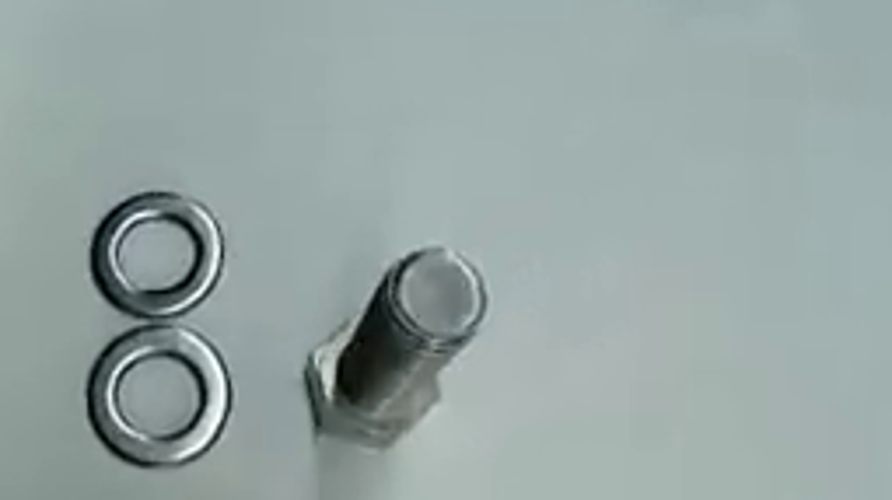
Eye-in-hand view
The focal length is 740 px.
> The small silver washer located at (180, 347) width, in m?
Around 0.036 meters, I'd say.
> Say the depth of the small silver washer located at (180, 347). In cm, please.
Looks like 18.4 centimeters.
